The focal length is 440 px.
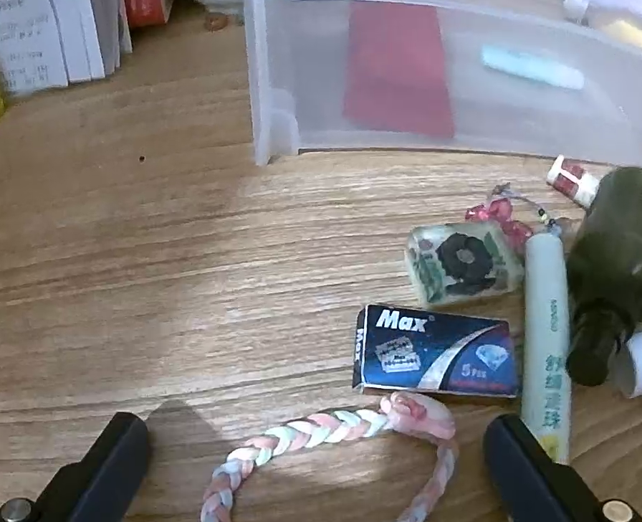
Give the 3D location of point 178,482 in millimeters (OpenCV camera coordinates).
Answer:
(-39, 60, 105)

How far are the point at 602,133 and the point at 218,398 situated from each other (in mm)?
213

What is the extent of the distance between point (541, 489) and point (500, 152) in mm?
163

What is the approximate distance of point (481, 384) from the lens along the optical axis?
119 mm

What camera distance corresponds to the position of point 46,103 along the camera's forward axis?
223 millimetres

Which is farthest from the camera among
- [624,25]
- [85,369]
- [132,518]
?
[624,25]

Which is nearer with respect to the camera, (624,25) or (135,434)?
(135,434)

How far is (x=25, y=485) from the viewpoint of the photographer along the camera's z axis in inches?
3.85

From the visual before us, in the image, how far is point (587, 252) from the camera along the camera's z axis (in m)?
0.129

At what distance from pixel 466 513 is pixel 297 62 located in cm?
15.6

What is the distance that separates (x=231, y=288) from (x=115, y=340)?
4.3 centimetres

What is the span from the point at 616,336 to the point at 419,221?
0.085 m

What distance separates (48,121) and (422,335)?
0.230m

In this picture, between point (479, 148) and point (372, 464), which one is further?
point (479, 148)

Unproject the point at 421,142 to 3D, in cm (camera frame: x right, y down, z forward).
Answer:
(4.5, -5.3, 18.9)

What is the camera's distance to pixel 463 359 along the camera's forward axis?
123mm

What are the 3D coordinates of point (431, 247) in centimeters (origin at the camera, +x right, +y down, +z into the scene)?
(3.6, -0.5, 14.2)

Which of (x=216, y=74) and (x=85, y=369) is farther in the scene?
(x=216, y=74)

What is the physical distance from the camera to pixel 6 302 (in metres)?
0.137

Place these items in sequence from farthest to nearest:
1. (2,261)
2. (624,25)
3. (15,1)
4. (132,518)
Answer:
(624,25) > (15,1) > (2,261) > (132,518)

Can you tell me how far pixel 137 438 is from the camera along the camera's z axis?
0.329 ft

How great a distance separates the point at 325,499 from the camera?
0.104 meters

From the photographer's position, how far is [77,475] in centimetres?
7.5
